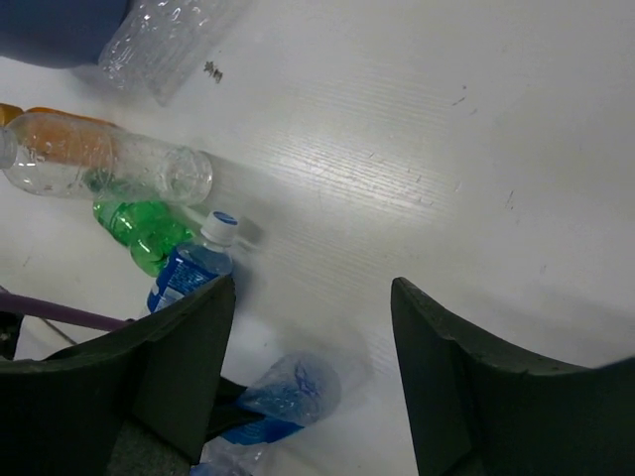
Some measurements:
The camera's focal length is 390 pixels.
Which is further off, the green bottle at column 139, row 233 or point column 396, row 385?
green bottle at column 139, row 233
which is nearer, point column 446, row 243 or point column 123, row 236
point column 446, row 243
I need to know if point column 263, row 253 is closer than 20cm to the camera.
no
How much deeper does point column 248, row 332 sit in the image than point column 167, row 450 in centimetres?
30.7
